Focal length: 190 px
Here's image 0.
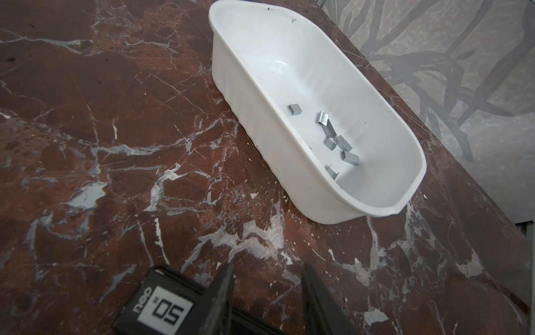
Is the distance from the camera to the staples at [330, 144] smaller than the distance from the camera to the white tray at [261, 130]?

nope

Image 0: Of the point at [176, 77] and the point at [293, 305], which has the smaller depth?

point at [293, 305]

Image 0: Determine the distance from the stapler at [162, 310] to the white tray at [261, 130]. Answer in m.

0.132

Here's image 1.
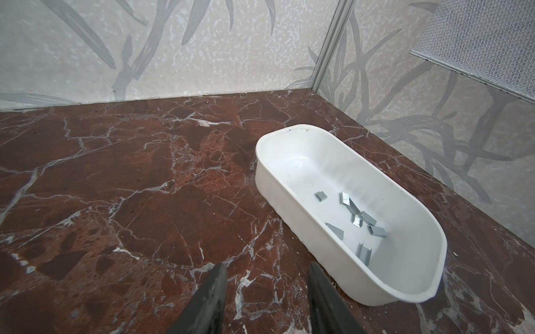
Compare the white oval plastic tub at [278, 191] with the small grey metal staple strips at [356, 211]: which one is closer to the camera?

white oval plastic tub

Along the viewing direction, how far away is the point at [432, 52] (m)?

0.387

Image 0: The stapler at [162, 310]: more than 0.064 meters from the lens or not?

yep

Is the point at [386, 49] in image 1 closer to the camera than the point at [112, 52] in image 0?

nope

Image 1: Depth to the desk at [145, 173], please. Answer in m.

0.261

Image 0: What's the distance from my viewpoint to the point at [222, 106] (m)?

0.213

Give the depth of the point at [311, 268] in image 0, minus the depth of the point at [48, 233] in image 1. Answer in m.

-0.097

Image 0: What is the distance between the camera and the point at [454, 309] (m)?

0.202

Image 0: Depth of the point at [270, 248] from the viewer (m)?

0.158

